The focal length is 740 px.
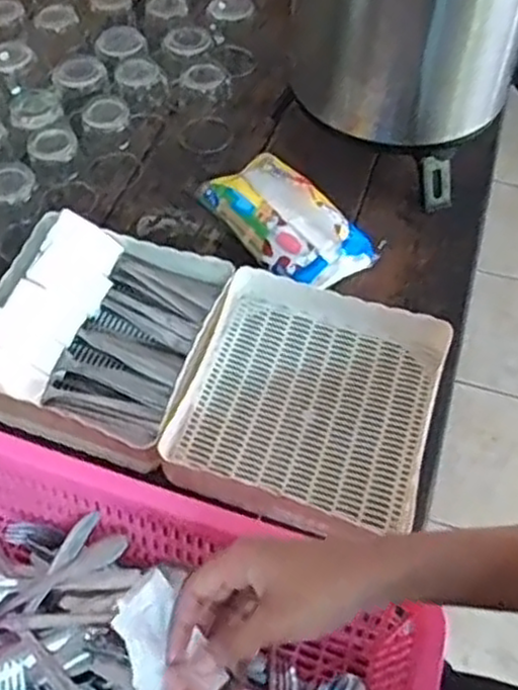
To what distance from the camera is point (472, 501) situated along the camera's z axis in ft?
4.69

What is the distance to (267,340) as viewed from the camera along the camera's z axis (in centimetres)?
73.0

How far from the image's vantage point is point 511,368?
1.57 meters

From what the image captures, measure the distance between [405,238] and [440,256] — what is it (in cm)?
4.3

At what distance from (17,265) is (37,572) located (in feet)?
0.94

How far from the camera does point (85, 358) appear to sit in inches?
28.03

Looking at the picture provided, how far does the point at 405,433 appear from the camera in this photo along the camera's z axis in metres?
0.68

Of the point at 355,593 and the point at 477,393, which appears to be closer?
the point at 355,593

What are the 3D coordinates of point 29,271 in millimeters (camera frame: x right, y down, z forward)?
(-223, -72, 712)

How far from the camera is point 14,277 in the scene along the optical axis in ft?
2.34

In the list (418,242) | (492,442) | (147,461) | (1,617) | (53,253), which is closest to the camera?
(1,617)

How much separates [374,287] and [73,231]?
1.024 ft

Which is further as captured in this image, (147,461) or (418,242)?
(418,242)

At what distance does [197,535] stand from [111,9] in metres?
0.66

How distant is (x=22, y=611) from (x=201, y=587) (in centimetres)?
19.4

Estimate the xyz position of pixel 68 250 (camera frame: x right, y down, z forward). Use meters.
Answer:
(-0.189, -0.094, 0.725)

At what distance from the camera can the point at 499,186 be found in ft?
5.72

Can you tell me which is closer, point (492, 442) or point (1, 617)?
point (1, 617)

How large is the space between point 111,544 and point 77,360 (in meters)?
0.21

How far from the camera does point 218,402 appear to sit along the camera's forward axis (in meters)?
0.69

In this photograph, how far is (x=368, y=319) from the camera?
2.361 feet

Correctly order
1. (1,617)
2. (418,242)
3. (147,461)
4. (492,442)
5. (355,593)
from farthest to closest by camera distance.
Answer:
1. (492,442)
2. (418,242)
3. (147,461)
4. (1,617)
5. (355,593)

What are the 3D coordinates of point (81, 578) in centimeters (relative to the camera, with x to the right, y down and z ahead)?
(-13.1, 17.0, 56.1)
